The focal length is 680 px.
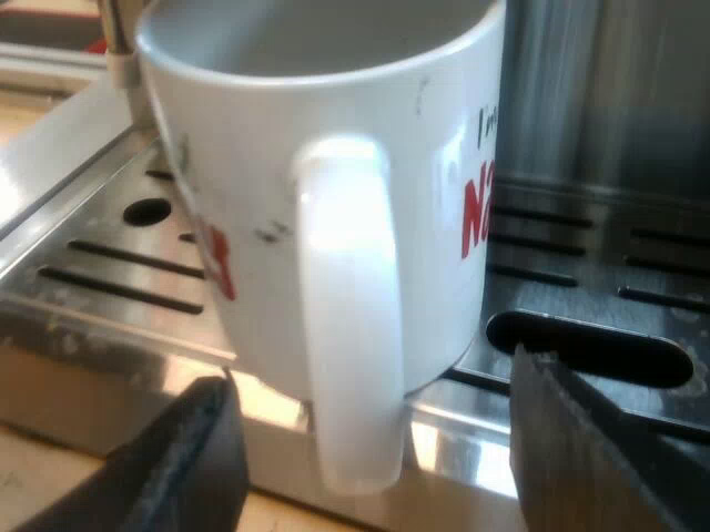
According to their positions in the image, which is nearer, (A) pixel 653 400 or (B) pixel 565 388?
(B) pixel 565 388

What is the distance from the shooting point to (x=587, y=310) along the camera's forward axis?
205 mm

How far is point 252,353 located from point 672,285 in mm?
129

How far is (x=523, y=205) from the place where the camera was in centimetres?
24.8

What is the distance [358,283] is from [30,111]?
1.347 feet

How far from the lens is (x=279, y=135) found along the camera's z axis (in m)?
0.127

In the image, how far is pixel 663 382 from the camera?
19.3 centimetres

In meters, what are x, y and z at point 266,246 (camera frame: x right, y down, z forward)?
(-0.022, -0.007, 0.148)

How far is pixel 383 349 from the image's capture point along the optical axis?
122 mm

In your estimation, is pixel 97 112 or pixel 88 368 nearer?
pixel 88 368

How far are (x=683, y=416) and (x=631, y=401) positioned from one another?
0.041 ft

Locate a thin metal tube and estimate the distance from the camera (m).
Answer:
(112, 38), 0.271 m

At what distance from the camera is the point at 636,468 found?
0.275ft

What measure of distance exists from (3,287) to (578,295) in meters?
0.191

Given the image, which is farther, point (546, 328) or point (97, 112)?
point (97, 112)

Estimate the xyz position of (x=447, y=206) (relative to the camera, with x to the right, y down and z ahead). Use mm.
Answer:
(18, -16, 149)

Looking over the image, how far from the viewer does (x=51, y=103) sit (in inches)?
17.43

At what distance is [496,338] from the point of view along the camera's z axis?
206 millimetres
